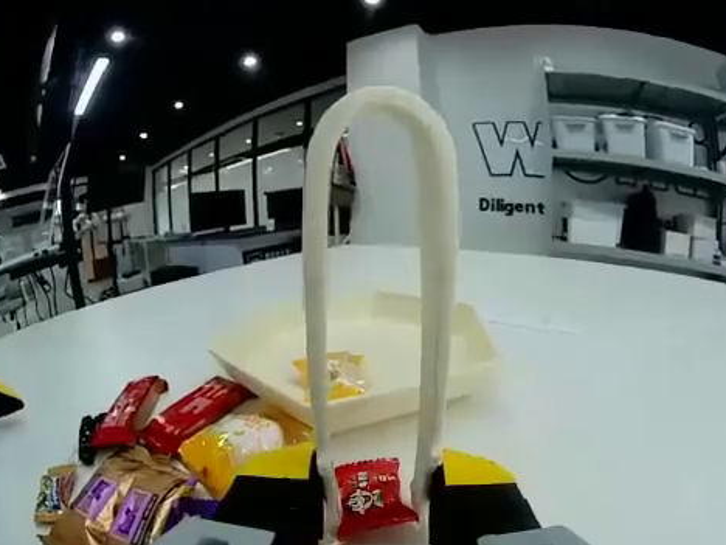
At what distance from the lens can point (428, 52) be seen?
2.359 metres

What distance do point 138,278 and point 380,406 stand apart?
15.369 feet

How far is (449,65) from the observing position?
233.5cm

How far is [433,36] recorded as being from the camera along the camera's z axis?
7.661 feet

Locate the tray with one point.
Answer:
(461, 362)

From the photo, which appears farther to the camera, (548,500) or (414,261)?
(414,261)

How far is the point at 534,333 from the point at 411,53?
2.718 m

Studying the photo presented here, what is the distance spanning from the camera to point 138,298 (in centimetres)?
51.9

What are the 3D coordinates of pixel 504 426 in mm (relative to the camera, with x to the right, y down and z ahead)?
(84, 90, 166)

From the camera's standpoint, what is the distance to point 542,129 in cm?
207.5

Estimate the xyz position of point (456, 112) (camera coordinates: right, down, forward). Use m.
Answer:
(0.754, -1.330, 2.396)

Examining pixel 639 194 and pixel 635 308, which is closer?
pixel 635 308

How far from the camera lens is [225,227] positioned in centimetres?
276.6

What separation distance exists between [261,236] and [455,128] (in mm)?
1735

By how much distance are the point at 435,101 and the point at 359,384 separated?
2773 mm

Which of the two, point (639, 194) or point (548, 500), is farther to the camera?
point (639, 194)

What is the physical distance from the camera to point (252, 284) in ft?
1.902

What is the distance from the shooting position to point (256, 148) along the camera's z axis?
4.094 metres

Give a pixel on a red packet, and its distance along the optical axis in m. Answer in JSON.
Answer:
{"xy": [369, 494], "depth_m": 0.107}
